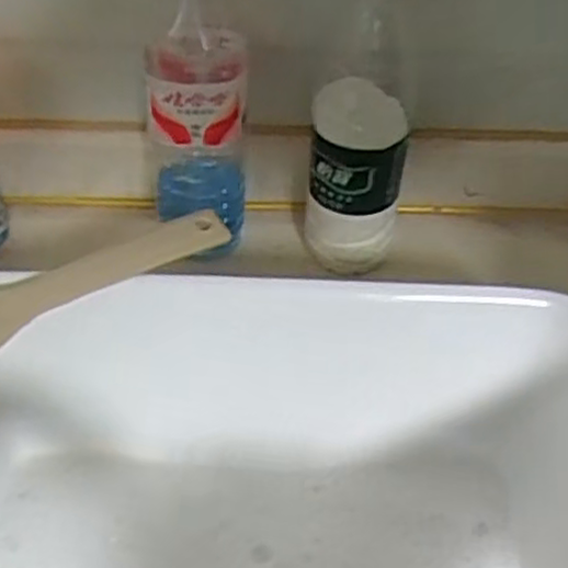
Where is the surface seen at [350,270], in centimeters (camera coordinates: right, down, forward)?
(4.9, -1.0, 59.3)

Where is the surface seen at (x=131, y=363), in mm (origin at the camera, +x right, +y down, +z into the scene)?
(-80, 42, 417)

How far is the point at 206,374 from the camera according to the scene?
424 mm

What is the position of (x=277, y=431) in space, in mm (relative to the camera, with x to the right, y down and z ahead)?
(-3, 81, 435)

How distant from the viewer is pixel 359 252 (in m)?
0.57

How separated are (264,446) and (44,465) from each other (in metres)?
0.12

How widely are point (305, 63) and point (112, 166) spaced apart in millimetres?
162

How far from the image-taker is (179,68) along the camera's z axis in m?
0.53

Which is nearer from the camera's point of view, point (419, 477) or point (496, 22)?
point (419, 477)

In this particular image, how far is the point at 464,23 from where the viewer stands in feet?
1.85

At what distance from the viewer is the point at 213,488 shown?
0.43m

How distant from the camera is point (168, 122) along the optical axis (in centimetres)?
50.4

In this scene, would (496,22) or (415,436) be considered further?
(496,22)

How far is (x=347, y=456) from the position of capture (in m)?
0.44

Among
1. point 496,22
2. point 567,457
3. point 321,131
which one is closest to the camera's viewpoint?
point 567,457

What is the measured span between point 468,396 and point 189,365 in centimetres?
14.9

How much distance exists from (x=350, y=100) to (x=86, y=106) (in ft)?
0.64

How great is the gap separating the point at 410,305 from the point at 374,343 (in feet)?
0.09

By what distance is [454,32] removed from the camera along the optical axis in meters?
0.57

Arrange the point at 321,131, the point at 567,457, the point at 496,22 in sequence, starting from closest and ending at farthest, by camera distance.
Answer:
the point at 567,457 → the point at 321,131 → the point at 496,22

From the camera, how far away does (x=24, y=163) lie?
60.0 cm

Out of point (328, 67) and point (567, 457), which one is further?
point (328, 67)

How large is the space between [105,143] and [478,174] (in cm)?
28.4
